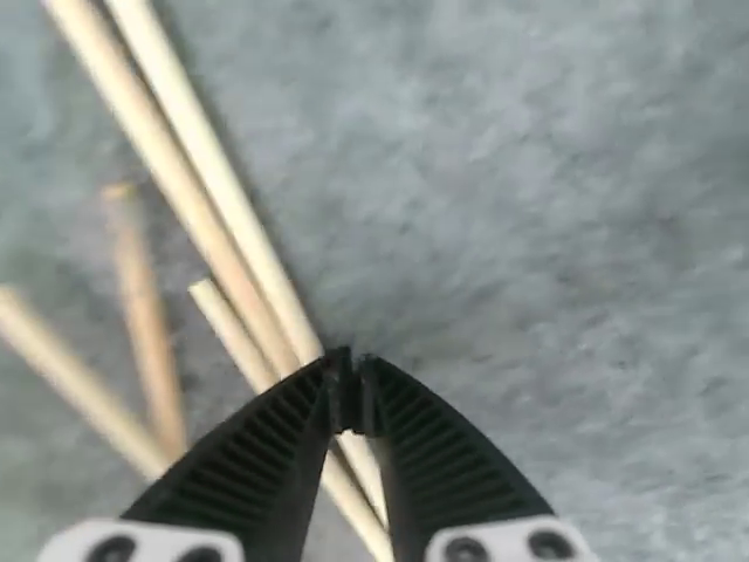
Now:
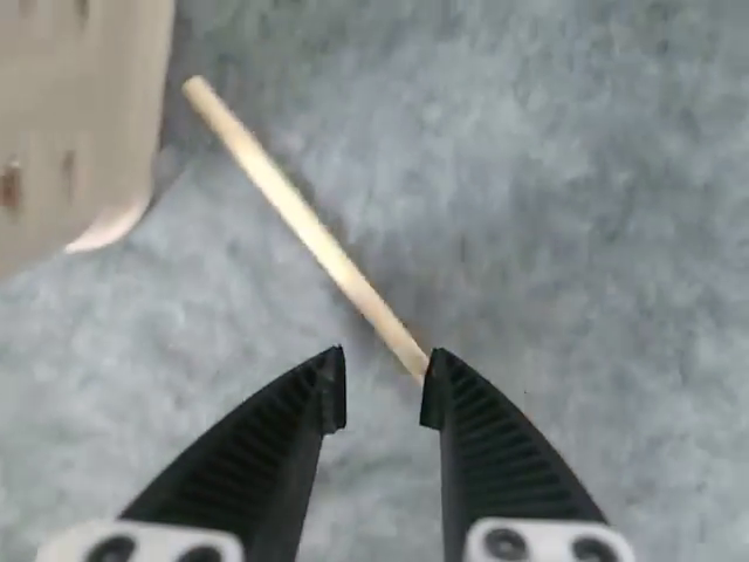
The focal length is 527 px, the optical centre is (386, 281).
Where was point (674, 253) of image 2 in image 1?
out of view
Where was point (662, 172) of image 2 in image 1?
out of view
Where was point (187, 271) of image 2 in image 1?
out of view
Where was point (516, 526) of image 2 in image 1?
on the gripper
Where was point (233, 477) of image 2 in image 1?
on the gripper
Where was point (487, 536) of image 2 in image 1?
on the gripper
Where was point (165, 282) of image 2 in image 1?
out of view
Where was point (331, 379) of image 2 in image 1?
on the gripper
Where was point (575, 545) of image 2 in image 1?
on the gripper
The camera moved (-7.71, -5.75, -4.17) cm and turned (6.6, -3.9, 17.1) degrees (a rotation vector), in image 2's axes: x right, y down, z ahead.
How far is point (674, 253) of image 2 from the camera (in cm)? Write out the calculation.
Match in image 1: out of view, so can't triangulate
Depth ≈ 13.1 cm
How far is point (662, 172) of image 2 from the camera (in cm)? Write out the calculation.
Match in image 1: out of view, so can't triangulate
Depth ≈ 12.5 cm
